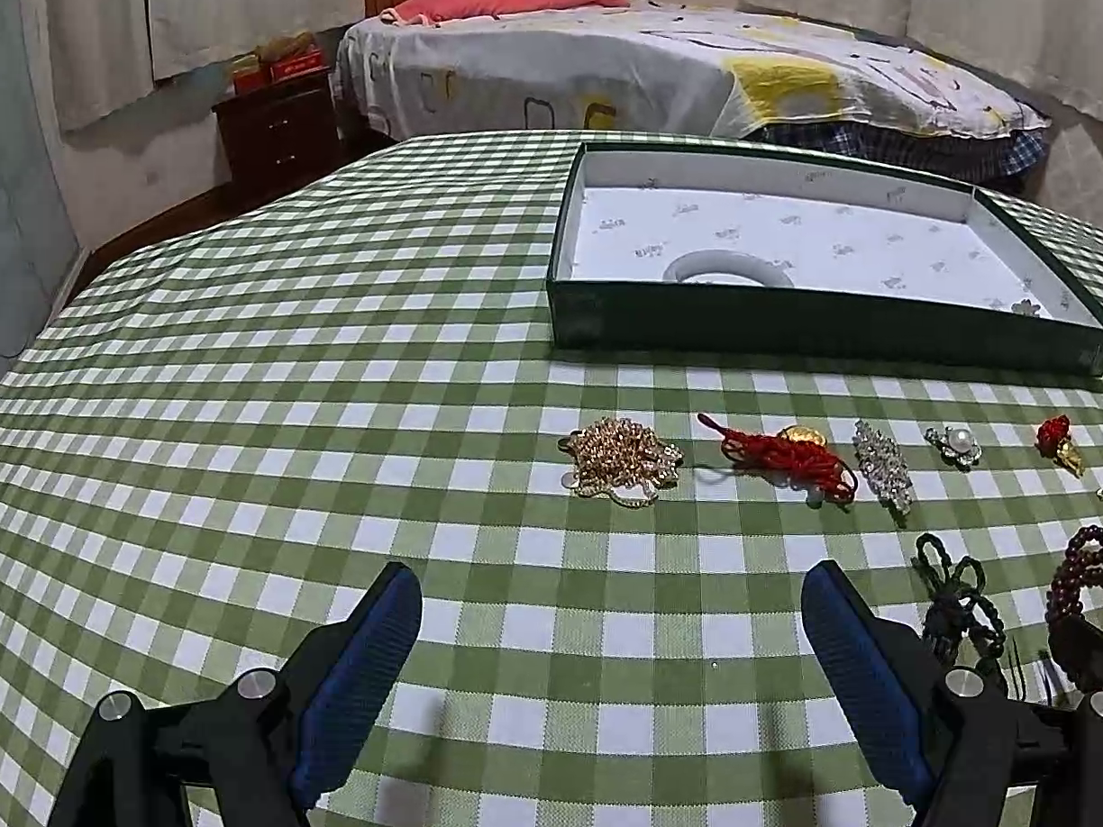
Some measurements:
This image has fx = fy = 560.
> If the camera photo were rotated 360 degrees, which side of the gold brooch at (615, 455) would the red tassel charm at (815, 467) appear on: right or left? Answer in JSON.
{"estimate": "right"}
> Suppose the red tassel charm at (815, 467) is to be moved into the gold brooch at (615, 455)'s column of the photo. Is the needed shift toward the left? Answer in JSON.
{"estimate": "yes"}
